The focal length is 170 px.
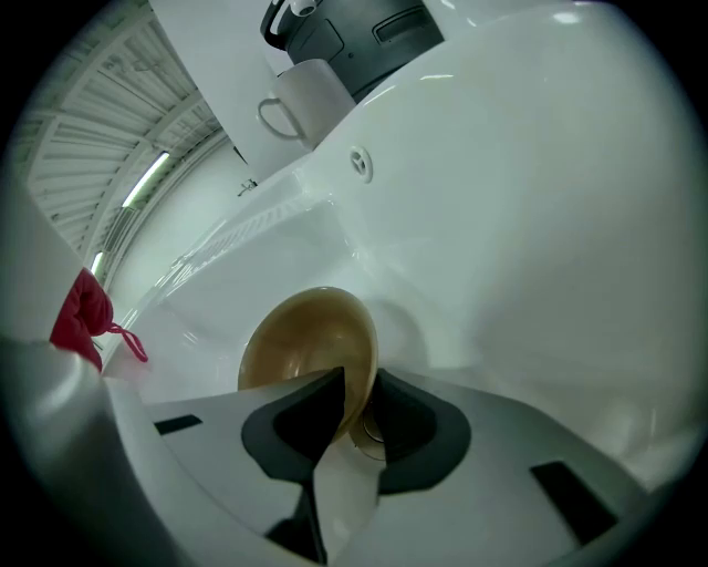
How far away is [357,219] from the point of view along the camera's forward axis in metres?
0.145

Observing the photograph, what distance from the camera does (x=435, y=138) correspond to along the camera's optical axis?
46 millimetres

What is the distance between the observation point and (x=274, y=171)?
47.4 cm

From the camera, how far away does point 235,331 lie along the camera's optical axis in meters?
0.194

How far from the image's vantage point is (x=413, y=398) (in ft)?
0.211

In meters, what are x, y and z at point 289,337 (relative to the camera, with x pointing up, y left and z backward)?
(-0.041, 0.058, -0.131)

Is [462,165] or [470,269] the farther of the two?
[470,269]

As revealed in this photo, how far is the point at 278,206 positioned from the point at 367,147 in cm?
28.3

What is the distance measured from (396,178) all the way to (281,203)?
1.012ft

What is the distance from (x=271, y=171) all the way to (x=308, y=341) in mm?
613

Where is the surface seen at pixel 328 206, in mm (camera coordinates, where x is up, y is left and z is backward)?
(94, 36, -181)

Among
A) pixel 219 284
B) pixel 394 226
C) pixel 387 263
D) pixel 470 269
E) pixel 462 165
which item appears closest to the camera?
pixel 462 165

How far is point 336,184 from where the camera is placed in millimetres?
144

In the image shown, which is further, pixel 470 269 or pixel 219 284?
pixel 219 284

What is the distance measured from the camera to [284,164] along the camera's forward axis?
476mm

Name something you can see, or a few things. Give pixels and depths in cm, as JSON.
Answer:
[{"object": "bowl", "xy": [295, 338], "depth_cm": 13.2}]

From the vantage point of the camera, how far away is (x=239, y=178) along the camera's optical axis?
242.4cm

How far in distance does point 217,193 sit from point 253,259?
12.499 ft
